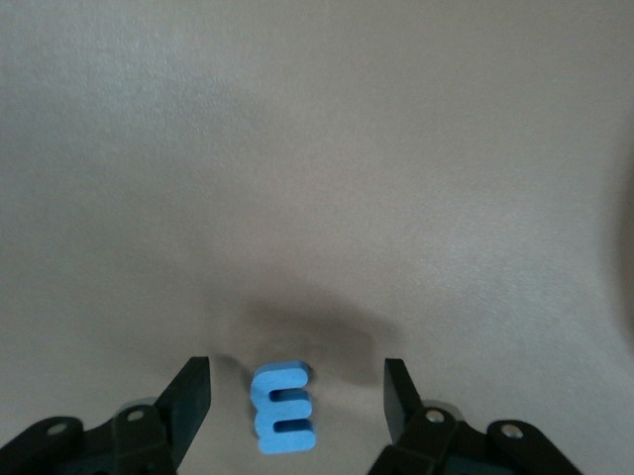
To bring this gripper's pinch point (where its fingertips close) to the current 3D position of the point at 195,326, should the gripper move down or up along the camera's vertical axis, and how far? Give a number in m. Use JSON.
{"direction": "up", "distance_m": 0.027}

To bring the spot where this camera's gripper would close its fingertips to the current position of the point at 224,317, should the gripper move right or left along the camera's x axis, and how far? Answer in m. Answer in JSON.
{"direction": "left", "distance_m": 0.029}

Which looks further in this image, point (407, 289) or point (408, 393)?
point (407, 289)

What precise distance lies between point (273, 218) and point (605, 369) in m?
0.15

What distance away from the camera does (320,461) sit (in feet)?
0.54

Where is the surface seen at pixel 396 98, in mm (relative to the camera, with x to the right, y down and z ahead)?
(30, -56, 149)

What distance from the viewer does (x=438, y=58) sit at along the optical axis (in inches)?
5.79

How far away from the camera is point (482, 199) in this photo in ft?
0.50

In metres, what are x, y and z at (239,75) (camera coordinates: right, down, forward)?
(-0.031, -0.064, 0.147)

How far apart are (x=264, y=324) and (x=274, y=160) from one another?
0.07 meters

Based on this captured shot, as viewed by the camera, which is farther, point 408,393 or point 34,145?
point 34,145

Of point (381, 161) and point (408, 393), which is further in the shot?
point (381, 161)

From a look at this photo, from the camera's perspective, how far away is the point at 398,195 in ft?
0.50

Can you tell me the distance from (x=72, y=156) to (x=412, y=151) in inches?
5.27

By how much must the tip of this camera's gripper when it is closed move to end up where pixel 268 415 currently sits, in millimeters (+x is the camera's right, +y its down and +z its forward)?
(-10, 8, -10)

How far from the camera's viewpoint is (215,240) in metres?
0.15

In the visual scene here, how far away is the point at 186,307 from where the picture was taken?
0.516 ft

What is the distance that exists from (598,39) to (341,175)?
0.11 meters

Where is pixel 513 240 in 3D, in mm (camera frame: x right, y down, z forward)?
(79, 0, 155)

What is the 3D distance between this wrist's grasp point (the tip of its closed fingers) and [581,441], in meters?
0.13

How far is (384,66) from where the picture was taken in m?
0.15

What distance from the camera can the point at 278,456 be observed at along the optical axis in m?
0.17

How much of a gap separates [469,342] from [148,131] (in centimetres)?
15.6

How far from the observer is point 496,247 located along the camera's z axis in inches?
6.13

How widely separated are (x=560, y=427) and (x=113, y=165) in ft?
0.71
